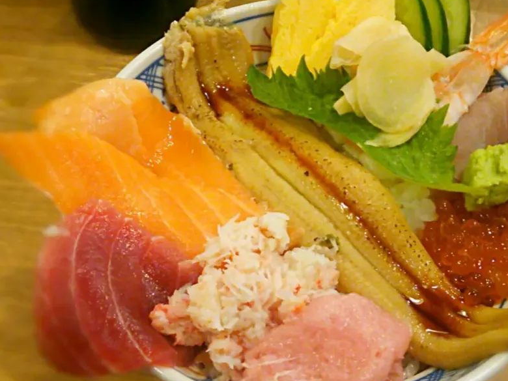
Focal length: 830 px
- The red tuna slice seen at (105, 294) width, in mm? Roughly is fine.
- 45 mm.
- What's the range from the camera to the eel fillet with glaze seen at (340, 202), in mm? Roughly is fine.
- 275 mm.
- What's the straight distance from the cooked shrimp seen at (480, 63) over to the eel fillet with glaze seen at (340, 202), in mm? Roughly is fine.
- 73 mm.
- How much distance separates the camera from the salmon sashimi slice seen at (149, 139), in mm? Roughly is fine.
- 284 mm.
